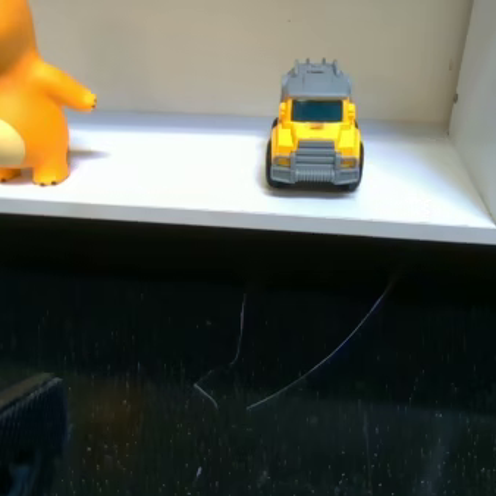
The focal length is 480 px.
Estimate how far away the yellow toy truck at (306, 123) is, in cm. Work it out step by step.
Physical size ≈ 5.2 cm
Opposite edges: (273, 122), (357, 126)
Size in the image = sqrt((357 - 273)^2 + (126 - 122)^2) = 84 px
Distance = focal length * physical size / size in the image = 480 * 5.2 / 84 = 29.7 cm
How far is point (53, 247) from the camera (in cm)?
43.8
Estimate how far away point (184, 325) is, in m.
0.349
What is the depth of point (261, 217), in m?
0.300
